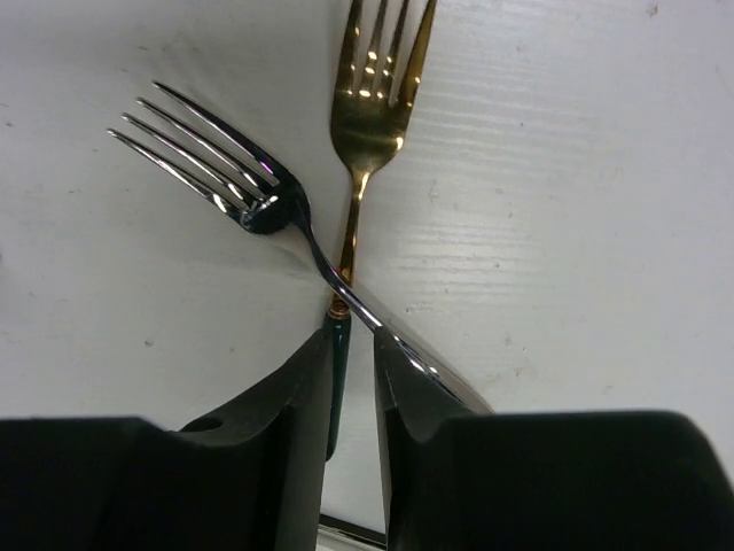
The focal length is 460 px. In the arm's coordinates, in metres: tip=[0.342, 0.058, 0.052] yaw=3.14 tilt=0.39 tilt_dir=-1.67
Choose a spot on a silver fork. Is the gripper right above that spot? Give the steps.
Silver fork: at (268, 203)
Spot straight below the gripper: (352, 299)
Error right in the image ≈ -0.026 m
Error up in the image ≈ 0.039 m
Image right, in the arm's axes = (cos(yaw), sin(yaw)) = (cos(3.14), sin(3.14)) = (-1.000, 0.002)
Image up, in the arm's axes = (-sin(yaw), cos(yaw)) = (-0.002, -1.000)
Move = error right · image right + error up · image up = -0.026 · (-1.000, 0.002) + 0.039 · (-0.002, -1.000) = (0.026, -0.039) m
Target = tip + move = (0.342, 0.058) + (0.026, -0.039) = (0.368, 0.019) m
Length of the move = √(0.026² + (-0.039)²) = 0.047 m
Lined up (within 0.02 m)? 0.047 ≥ 0.02, so no
